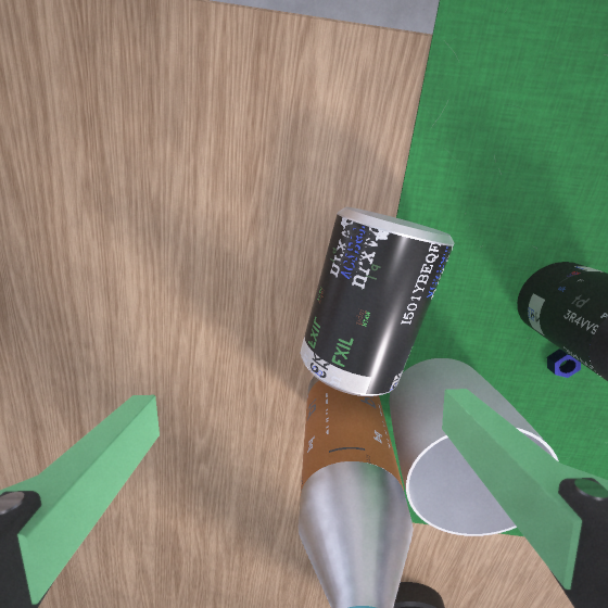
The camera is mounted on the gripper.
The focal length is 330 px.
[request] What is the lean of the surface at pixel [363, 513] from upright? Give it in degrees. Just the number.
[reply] 27
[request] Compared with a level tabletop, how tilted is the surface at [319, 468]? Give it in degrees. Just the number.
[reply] 89
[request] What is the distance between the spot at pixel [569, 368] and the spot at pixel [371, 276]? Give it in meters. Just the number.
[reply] 0.210
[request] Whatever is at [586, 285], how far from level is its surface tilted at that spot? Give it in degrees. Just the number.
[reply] 90
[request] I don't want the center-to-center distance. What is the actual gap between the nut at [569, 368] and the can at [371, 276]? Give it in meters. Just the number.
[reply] 0.130
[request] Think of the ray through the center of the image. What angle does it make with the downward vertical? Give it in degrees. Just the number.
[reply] 21
